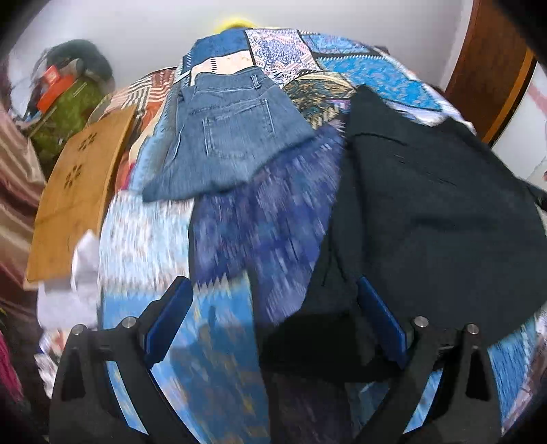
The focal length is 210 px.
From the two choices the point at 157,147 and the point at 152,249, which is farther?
the point at 157,147

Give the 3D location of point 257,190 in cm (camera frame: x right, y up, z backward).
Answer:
(-1.7, 3.0, -20.9)

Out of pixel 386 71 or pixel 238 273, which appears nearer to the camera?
pixel 238 273

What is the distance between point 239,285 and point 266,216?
2.51 inches

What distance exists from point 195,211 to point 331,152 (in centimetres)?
16.5

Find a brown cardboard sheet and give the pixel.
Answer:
(79, 191)

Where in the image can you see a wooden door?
(492, 75)

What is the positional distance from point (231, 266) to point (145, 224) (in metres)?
0.124

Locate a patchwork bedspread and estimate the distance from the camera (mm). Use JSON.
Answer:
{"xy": [239, 222], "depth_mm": 205}

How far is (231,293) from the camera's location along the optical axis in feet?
0.539

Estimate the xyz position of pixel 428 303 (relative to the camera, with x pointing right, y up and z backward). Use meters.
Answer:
(0.093, -0.050, -0.094)

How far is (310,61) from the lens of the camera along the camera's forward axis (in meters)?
0.437

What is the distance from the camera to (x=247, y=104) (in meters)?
0.333

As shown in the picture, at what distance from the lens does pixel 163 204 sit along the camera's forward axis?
236 mm

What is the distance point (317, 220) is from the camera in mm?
156

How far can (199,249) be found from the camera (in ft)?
0.691

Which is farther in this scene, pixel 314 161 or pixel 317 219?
pixel 314 161

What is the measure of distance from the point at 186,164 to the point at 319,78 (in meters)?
0.281

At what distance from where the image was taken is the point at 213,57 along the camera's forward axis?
421mm

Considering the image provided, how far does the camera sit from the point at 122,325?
0.197ft
